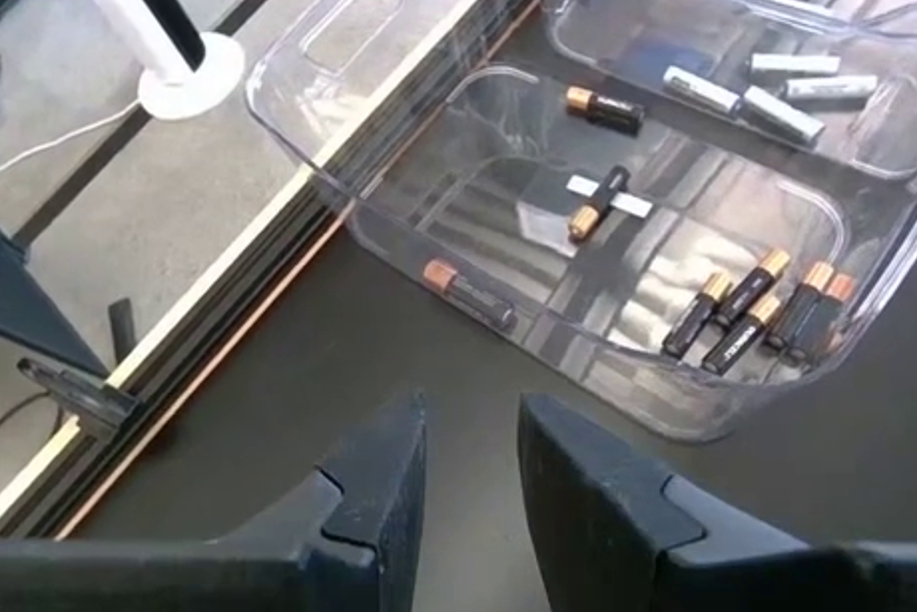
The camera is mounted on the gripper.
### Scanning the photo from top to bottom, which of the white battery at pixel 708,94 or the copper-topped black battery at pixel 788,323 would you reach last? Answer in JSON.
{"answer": "the copper-topped black battery"}

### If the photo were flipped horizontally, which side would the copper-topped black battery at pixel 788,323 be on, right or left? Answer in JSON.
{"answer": "left"}

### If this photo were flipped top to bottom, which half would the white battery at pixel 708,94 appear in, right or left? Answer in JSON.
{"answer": "right"}

